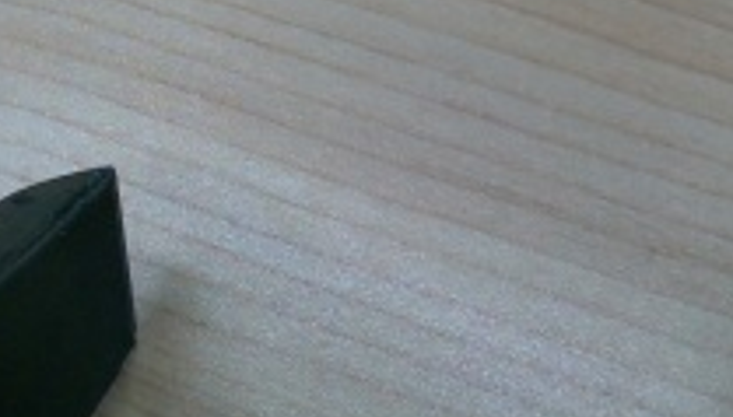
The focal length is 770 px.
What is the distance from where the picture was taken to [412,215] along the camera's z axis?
0.105m

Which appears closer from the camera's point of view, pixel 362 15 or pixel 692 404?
pixel 692 404

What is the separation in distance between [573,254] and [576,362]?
0.014 m

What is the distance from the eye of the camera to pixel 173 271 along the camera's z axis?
0.344 feet

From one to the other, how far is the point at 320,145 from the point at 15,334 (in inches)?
2.12

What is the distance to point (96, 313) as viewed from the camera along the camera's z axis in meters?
0.078

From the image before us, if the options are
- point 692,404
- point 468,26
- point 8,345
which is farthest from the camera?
point 468,26

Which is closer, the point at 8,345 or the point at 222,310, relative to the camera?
the point at 8,345

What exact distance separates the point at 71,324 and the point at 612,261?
0.066 m

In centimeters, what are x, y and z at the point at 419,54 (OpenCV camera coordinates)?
(0.8, -2.4, 11.5)

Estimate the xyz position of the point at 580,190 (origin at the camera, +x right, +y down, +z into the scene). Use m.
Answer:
(0.030, -0.002, 0.105)

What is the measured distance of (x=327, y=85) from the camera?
11.4 cm

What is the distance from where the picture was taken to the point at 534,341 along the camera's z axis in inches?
3.85

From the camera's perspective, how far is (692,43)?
112 mm

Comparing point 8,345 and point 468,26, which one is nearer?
point 8,345

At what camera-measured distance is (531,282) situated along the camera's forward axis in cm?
10.1

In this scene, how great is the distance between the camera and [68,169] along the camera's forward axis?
0.112 meters

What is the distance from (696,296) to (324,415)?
5.0 cm

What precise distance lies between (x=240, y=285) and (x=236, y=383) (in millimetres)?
13

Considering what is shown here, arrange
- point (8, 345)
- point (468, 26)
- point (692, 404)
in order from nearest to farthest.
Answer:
point (8, 345), point (692, 404), point (468, 26)

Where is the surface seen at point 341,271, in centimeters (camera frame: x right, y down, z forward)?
(-0.3, 0.8, 10.3)

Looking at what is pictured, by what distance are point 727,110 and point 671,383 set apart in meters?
0.041

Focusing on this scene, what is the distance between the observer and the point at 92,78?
117 millimetres
